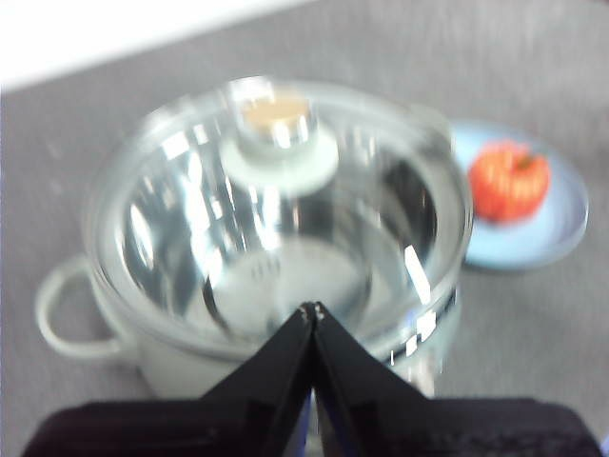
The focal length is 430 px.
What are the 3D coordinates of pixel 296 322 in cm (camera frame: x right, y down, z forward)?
(-0.4, 2.5, 11.4)

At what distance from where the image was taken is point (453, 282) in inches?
9.50

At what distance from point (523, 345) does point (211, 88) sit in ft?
1.67

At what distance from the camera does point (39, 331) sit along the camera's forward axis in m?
0.37

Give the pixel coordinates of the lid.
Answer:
(285,219)

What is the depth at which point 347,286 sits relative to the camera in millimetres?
371

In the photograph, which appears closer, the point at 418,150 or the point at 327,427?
the point at 327,427

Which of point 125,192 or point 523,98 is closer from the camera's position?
point 125,192

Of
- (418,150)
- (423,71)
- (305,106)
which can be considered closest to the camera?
(305,106)

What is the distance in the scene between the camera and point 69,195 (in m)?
0.48

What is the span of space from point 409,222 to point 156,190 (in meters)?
0.19

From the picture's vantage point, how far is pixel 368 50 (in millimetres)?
688

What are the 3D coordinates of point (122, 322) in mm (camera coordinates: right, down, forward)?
(-99, 49, 228)

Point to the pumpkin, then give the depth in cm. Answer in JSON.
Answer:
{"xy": [509, 181], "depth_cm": 41.7}

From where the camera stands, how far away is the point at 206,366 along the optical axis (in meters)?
0.21

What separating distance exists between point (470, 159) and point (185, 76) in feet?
1.39

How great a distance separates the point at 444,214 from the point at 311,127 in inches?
4.24

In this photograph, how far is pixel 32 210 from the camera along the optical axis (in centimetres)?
46.4

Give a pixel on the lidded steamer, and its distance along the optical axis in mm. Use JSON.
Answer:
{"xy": [106, 314], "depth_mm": 239}

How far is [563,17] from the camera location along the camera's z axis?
2.482 feet

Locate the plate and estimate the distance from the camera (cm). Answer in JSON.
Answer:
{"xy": [557, 233], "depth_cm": 42.2}
